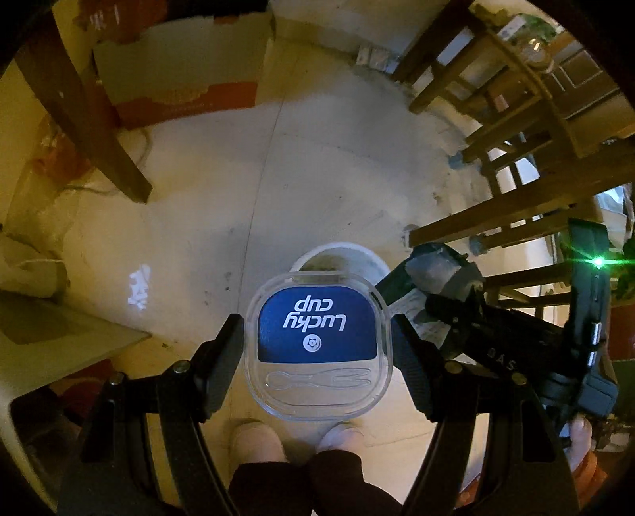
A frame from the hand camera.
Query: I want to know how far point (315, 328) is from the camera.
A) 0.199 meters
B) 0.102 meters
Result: B
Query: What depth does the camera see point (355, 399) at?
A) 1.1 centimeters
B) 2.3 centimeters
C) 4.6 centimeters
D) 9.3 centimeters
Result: D
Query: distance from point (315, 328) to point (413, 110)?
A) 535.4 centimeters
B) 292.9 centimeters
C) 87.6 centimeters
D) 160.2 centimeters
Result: C
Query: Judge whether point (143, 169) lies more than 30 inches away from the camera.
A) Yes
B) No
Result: B
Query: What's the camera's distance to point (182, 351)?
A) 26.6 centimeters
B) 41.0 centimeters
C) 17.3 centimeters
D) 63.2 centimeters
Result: B
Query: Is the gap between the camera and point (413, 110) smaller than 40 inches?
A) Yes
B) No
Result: A
